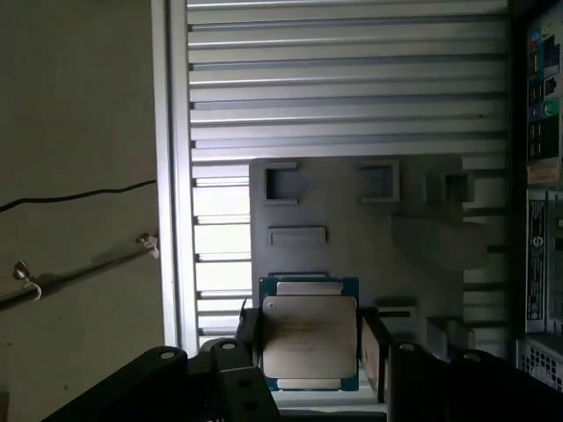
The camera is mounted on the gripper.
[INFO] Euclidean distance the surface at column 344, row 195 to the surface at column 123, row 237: 1031 millimetres
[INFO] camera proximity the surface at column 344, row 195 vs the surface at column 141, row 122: the surface at column 344, row 195
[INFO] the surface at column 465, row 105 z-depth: 354 millimetres
